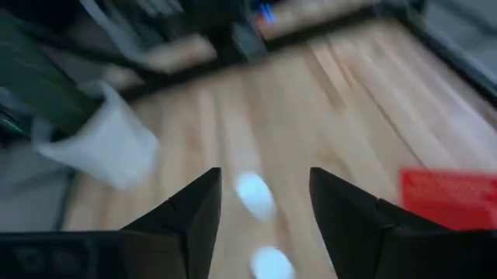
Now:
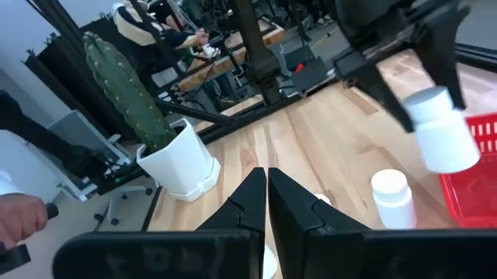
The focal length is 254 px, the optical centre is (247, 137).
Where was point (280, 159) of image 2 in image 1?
[231, 149]
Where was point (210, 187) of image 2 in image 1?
[144, 172]
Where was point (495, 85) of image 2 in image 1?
[467, 107]
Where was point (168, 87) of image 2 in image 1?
out of view
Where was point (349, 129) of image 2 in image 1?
[313, 127]
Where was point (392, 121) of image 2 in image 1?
[360, 127]
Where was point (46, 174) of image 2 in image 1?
out of view
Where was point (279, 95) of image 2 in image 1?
[236, 53]
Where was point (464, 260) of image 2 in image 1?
on the gripper
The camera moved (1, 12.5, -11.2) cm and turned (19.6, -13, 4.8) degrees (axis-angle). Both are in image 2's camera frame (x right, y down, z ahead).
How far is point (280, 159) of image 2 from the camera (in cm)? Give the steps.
Match in image 1: (231, 149)
Lens distortion: small
Corrected for the turn = (231, 149) rotated by (-19.6, 13, -4.8) degrees = (296, 241)
Parallax in y = 241 - 159 = 82 px
Pixels from centre = 241 - 137 = 104 px
Depth = (focal length · move down - pixels from centre · move ahead) / parallax = (254 · 12.5 - 104 · (-11.2)) / 82 = (3175 - (-1164.8)) / 82 = 4339.8 / 82 = 52.9 cm
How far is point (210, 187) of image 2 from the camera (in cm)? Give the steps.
Match in image 1: (144, 172)
Lens distortion: small
Corrected for the turn = (144, 172) rotated by (-19.6, 13, -4.8) degrees = (206, 270)
Parallax in y = 270 - 187 = 83 px
Pixels from centre = 270 - 137 = 133 px
Depth = (focal length · move down - pixels from centre · move ahead) / parallax = (254 · 12.5 - 133 · (-11.2)) / 83 = (3175 - (-1489.6)) / 83 = 4664.6 / 83 = 56.2 cm
